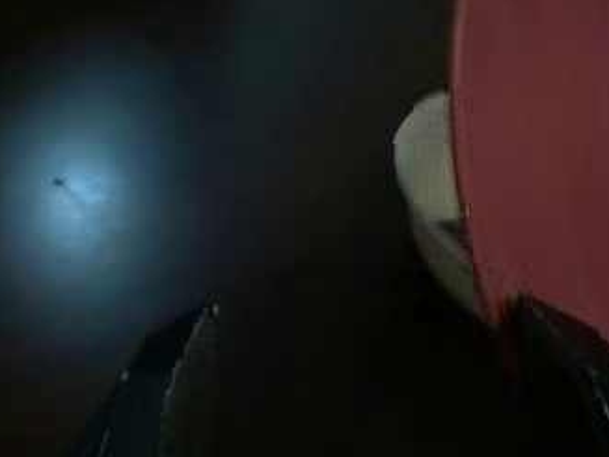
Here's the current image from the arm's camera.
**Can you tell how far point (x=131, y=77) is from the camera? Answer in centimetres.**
39.5 centimetres

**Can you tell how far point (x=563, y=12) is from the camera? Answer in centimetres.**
13.5 centimetres

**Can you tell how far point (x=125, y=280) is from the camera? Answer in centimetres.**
29.8 centimetres

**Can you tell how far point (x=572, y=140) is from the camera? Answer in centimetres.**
13.8 centimetres

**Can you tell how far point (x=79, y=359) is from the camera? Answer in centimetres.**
26.9 centimetres

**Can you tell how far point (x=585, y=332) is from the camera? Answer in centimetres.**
9.4 centimetres

